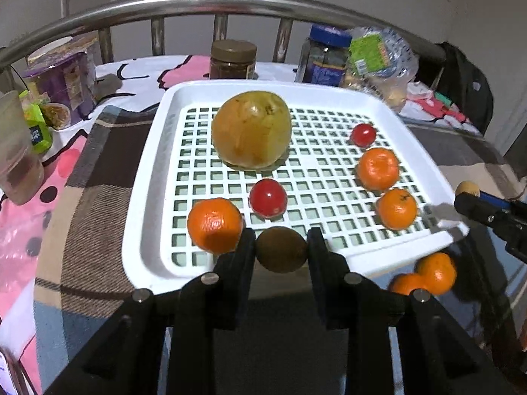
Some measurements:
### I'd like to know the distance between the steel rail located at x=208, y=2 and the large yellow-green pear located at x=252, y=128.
38.4 cm.

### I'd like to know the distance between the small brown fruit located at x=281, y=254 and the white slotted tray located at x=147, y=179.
12.0 cm.

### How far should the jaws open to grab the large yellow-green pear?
6.6 cm.

